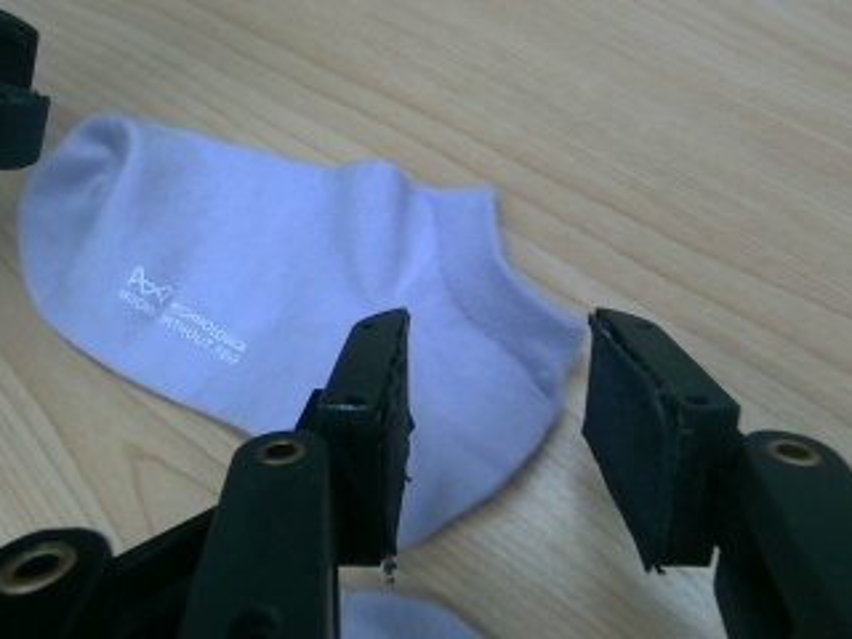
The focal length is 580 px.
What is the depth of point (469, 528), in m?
0.126
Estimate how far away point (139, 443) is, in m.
0.149
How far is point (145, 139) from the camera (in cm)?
18.6
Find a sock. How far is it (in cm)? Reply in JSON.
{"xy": [214, 251], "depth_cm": 17.0}
